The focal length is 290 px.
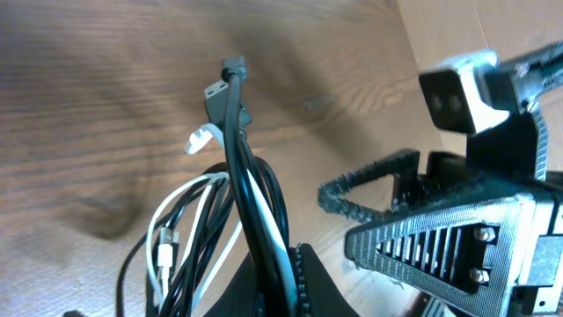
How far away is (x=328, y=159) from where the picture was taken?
18.10 inches

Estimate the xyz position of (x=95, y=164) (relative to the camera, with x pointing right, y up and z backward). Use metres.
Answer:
(-0.162, -0.005, -0.244)

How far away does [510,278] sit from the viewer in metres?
0.122

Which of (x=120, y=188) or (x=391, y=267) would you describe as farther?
(x=120, y=188)

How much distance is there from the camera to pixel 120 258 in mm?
243

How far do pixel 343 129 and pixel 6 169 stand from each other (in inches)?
17.01

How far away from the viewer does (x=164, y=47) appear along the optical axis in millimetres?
307

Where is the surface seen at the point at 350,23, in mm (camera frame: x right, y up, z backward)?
(140, 284, -596)

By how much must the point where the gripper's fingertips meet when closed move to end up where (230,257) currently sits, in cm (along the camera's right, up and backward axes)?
(-5.7, -7.5, -21.8)

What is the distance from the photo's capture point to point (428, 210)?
5.00 inches

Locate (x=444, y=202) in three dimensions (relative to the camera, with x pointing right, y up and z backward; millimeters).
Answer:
(73, -20, -129)

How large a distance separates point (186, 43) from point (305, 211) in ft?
0.862

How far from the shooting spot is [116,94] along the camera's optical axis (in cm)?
26.6

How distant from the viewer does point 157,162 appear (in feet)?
0.918

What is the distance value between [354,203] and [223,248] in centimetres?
16.4

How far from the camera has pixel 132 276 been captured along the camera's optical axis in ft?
0.809

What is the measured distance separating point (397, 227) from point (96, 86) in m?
0.272

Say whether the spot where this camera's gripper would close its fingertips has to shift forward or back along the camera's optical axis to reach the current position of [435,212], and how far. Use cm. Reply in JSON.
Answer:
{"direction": "forward", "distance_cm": 3.0}

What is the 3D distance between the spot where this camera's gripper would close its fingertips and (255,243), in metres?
0.025

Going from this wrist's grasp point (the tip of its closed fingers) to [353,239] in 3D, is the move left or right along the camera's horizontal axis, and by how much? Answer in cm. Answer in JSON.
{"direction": "right", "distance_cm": 3.2}

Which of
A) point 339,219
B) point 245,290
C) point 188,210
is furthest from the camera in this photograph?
point 339,219

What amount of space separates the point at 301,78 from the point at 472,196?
36.0 centimetres

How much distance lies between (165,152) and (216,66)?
0.422 feet

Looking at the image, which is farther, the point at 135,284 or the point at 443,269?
the point at 135,284

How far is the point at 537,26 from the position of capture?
2.087ft

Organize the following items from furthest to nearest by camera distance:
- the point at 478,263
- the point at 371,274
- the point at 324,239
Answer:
the point at 371,274, the point at 324,239, the point at 478,263

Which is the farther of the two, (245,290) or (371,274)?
(371,274)
